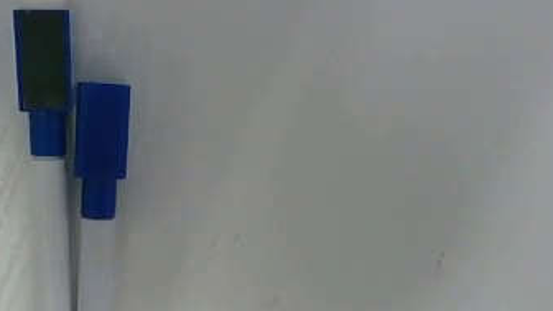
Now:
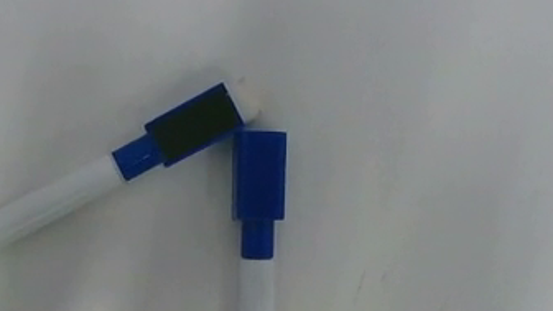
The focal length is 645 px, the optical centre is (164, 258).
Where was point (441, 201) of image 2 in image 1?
[295, 162]
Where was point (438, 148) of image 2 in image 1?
[296, 107]
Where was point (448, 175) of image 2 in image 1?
[304, 135]
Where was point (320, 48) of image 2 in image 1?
out of view
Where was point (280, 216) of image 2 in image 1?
[122, 175]
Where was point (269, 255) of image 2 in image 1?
[110, 215]
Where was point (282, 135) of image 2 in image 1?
[126, 89]
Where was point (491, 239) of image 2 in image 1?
[342, 203]
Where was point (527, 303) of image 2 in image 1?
[372, 267]
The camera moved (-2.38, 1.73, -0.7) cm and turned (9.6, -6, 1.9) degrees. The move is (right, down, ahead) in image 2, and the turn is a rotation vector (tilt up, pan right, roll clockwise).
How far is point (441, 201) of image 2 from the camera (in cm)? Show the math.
Match in image 1: (295, 162)
Lens distortion: small
Without the rotation = (295, 162) rotated by (-9.6, 6, -1.9) degrees = (364, 264)
Shift in x = 364 - 441 = -77 px
Pixels from centre = 364 - 164 = 200 px
Depth = (focal length * move right - pixels from centre * move ahead) / shift = (645 * (-2.38) - 200 * (-0.7)) / (-77) = (-1535.1 - (-140)) / (-77) = -1395.1 / (-77) = 18.1 cm
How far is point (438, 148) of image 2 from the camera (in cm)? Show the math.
Match in image 1: (296, 107)
Lens distortion: small
Without the rotation = (296, 107) rotated by (-9.6, 6, -1.9) degrees = (361, 210)
Shift in x = 361 - 438 = -77 px
Pixels from centre = 361 - 164 = 197 px
Depth = (focal length * move right - pixels from centre * move ahead) / shift = (645 * (-2.38) - 197 * (-0.7)) / (-77) = (-1535.1 - (-137.9)) / (-77) = -1397.2 / (-77) = 18.1 cm
